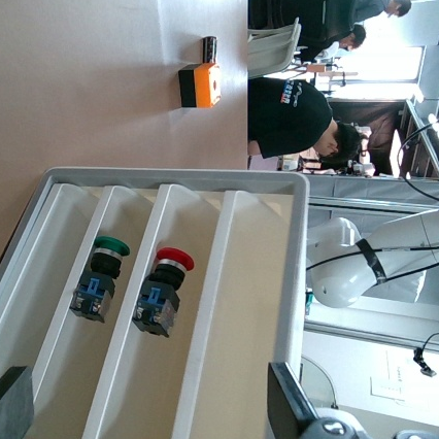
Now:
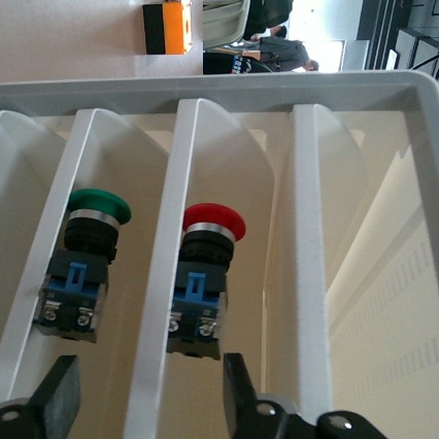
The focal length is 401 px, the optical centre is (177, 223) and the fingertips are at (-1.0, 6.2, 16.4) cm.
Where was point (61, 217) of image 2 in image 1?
[89, 251]
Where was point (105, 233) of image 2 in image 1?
[112, 262]
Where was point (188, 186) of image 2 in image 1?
[157, 237]
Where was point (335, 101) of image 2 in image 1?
[253, 188]
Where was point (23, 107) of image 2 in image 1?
[75, 181]
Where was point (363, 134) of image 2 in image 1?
[278, 205]
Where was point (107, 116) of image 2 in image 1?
[122, 190]
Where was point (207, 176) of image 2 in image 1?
[186, 225]
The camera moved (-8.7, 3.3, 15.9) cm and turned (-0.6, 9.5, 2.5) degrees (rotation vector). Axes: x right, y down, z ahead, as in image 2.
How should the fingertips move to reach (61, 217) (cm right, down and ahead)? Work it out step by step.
Match in image 1: (89, 251)
Lens distortion: small
Without the rotation = (89, 251) rotated by (0.6, -9.5, -2.5) degrees = (17, 254)
Shift in x = 17 - 61 = -44 px
Pixels from centre = 17 - 177 = -160 px
Depth = (focal length * move right - pixels from centre * move ahead) / shift = (401 * (-8.7) - (-160) * 15.9) / (-44) = (-3488.7 - (-2544)) / (-44) = -944.7 / (-44) = 21.5 cm
Right of the camera = (x - centre x) * depth / focal length = (61 - 177) * 21.5 / 401 = -6.2 cm
Down from the camera = (y - centre y) * depth / focal length = (217 - 223) * 21.5 / 401 = -0.3 cm
Offset = (right, down, depth) - fingertips = (-6.2, -0.3, 21.5) - (-1.0, 6.2, 16.4) = (-5.2, -6.5, 5.1) cm
Between the fingers? no
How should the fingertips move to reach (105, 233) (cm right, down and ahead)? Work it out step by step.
Match in image 1: (112, 262)
Lens distortion: small
Without the rotation = (112, 262) rotated by (0.6, -9.5, -2.5) degrees = (43, 264)
Shift in x = 43 - 105 = -62 px
Pixels from centre = 43 - 177 = -134 px
Depth = (focal length * move right - pixels from centre * move ahead) / shift = (401 * (-8.7) - (-134) * 15.9) / (-62) = (-3488.7 - (-2130.6)) / (-62) = -1358.1 / (-62) = 21.9 cm
Right of the camera = (x - centre x) * depth / focal length = (105 - 177) * 21.9 / 401 = -3.9 cm
Down from the camera = (y - centre y) * depth / focal length = (233 - 223) * 21.9 / 401 = 0.5 cm
Offset = (right, down, depth) - fingertips = (-3.9, 0.5, 21.9) - (-1.0, 6.2, 16.4) = (-2.9, -5.7, 5.5) cm
Between the fingers? no
